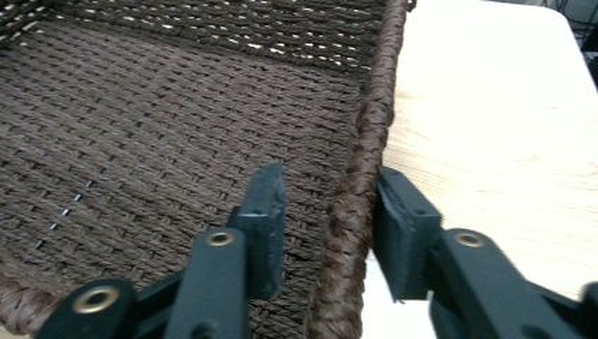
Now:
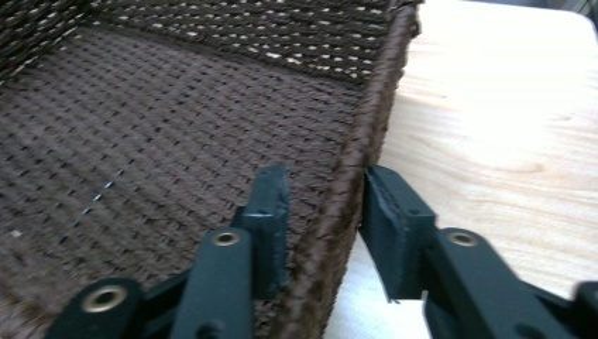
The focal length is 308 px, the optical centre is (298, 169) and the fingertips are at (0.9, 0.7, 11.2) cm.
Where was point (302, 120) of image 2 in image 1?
[291, 108]
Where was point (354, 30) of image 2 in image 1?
[339, 16]
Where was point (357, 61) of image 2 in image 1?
[341, 48]
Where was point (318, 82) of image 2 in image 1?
[303, 71]
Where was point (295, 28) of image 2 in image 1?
[277, 17]
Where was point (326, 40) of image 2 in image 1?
[309, 27]
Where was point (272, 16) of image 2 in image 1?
[254, 4]
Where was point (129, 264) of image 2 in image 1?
[119, 264]
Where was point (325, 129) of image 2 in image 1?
[314, 115]
